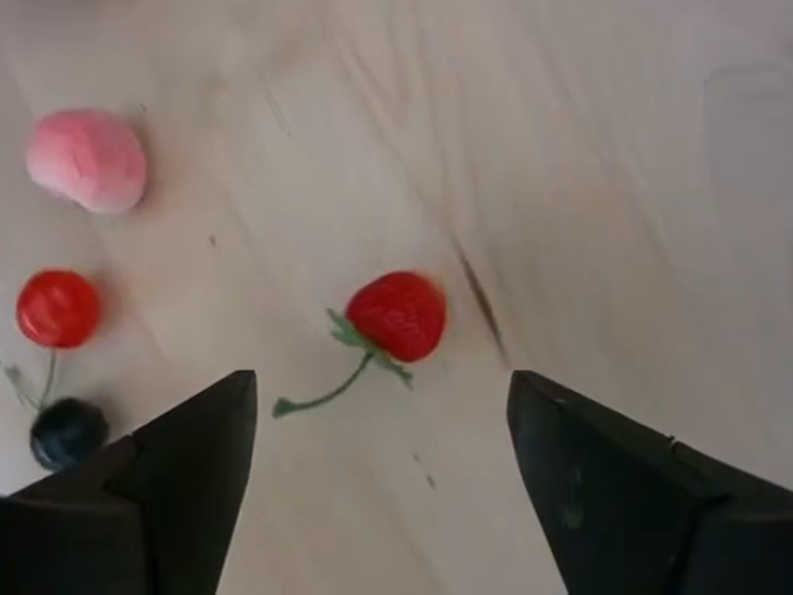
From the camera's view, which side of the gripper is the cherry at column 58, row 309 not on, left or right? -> right
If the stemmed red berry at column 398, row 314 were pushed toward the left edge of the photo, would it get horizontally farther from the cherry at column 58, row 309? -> no
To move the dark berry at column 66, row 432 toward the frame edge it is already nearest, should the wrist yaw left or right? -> right
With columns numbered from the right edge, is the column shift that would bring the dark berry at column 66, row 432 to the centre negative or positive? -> negative
